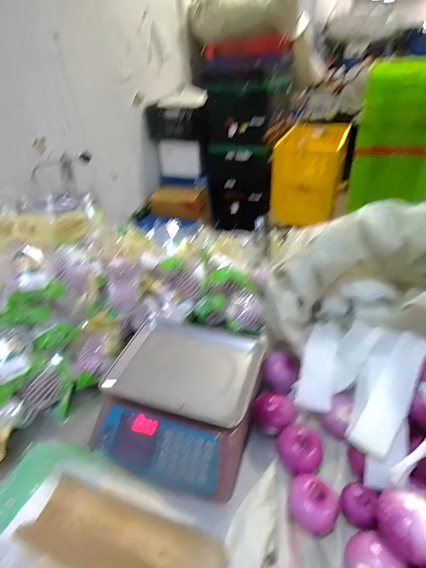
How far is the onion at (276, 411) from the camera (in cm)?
71.3
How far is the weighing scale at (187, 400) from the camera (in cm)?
75.9
